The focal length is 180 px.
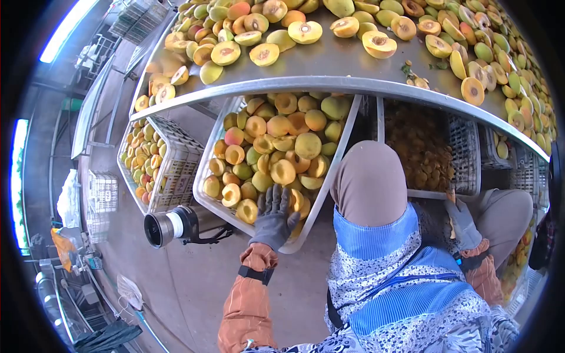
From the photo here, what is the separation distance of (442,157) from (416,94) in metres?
0.431

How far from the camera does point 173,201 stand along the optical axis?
2.330 feet

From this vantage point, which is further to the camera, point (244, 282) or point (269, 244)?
point (269, 244)

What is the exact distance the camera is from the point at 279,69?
0.322 meters

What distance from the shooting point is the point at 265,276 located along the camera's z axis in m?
0.334

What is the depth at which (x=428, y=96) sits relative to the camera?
19.0cm

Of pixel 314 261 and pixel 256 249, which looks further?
pixel 314 261

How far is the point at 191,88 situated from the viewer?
371 mm

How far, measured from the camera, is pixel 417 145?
1.595 feet

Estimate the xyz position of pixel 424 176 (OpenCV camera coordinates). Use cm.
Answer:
(42.3, -1.8, 44.5)

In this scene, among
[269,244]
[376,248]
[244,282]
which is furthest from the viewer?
[269,244]

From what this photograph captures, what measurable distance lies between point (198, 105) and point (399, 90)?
1.580 feet

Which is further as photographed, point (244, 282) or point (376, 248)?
point (244, 282)

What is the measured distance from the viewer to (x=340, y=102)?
1.329 ft

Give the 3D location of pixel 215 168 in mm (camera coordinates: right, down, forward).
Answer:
(-214, -41, 503)

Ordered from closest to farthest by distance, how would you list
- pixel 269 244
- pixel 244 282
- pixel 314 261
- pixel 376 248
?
pixel 376 248, pixel 244 282, pixel 269 244, pixel 314 261

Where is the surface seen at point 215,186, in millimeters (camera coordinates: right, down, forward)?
(-208, 13, 488)

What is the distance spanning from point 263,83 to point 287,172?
22.5cm

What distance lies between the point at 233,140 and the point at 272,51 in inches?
10.69

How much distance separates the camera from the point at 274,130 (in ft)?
1.477

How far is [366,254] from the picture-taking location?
10.59 inches

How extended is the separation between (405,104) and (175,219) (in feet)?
2.994

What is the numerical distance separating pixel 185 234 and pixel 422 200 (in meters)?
0.870
